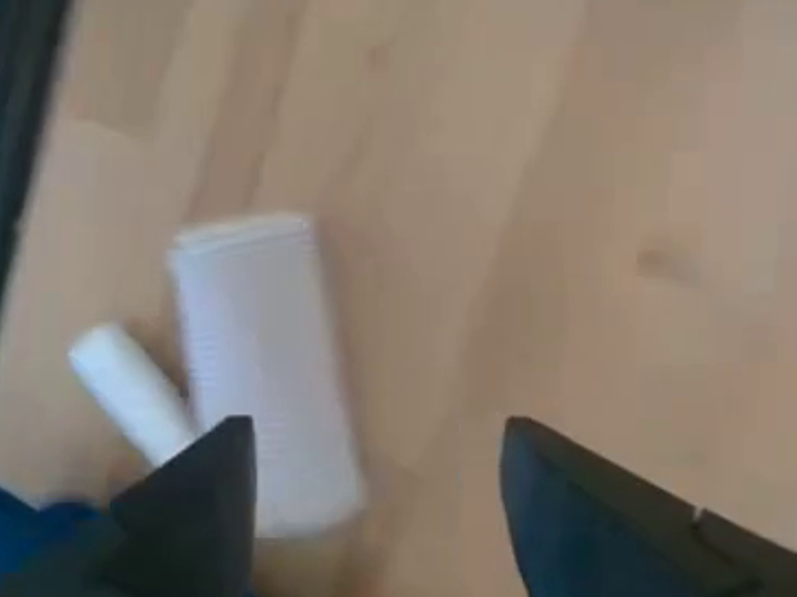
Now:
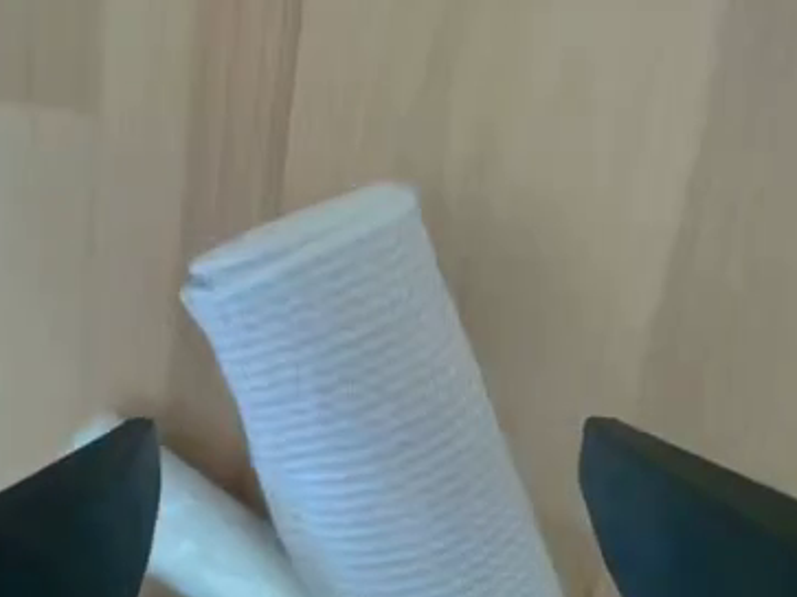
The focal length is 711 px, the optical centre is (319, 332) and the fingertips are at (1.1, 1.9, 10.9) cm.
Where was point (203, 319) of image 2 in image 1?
[176, 268]
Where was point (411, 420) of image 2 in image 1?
[281, 347]
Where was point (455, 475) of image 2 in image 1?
[302, 381]
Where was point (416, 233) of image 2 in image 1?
[305, 244]
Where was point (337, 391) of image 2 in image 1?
[238, 321]
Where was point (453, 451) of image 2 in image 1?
[302, 367]
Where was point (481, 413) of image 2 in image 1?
[323, 349]
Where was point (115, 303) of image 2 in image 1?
[135, 253]
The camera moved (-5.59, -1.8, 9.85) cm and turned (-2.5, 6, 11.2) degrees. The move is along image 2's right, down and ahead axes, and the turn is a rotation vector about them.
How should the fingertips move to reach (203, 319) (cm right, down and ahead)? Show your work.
Match in image 1: (176, 268)
Lens distortion: small
Corrected for the turn = (176, 268) rotated by (2.5, -6, -11.2) degrees = (83, 272)
Parallax in x = 83 − 203 = -120 px
Pixels from centre = 83 − 319 = -236 px
Depth = (focal length × move right − pixels from centre × move ahead) ÷ parallax = (711 × (-5.59) − (-236) × 9.85) ÷ (-120) = (-3974.49 − (-2324.6)) ÷ (-120) = -1649.89 ÷ (-120) = 13.7 cm
Right of the camera = (x − centre x) × depth ÷ focal length = (203 − 319) × 13.7 ÷ 711 = -2.2 cm
Down from the camera = (y − centre y) × depth ÷ focal length = (319 − 332) × 13.7 ÷ 711 = -0.3 cm
From the fingertips = (right, down, depth) − fingertips = (-2.2, -0.3, 13.7) − (1.1, 1.9, 10.9) = (-3.3, -2.2, 2.8) cm
Between the fingers? no
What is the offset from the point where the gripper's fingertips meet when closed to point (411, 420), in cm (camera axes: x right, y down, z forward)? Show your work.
Match in image 1: (281, 347)
Lens distortion: small
Corrected for the turn = (281, 347) rotated by (2.5, -6, -11.2) degrees = (207, 331)
Parallax in x = 207 − 411 = -204 px
Pixels from centre = 207 − 319 = -112 px
Depth = (focal length × move right − pixels from centre × move ahead) ÷ parallax = (711 × (-5.59) − (-112) × 9.85) ÷ (-204) = (-3974.49 − (-1103.2)) ÷ (-204) = -2871.29 ÷ (-204) = 14.1 cm
Right of the camera = (x − centre x) × depth ÷ focal length = (411 − 319) × 14.1 ÷ 711 = 1.8 cm
Down from the camera = (y − centre y) × depth ÷ focal length = (420 − 332) × 14.1 ÷ 711 = 1.7 cm
From the fingertips = (right, down, depth) − fingertips = (1.8, 1.7, 14.1) − (1.1, 1.9, 10.9) = (0.7, -0.2, 3.2) cm
Between the fingers? no
